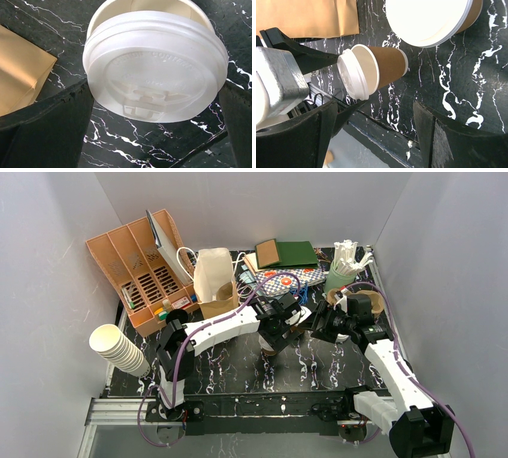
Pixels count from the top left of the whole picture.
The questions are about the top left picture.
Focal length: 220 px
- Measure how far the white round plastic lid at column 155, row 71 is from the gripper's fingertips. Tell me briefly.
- The white round plastic lid at column 155, row 71 is 3.5 cm away.
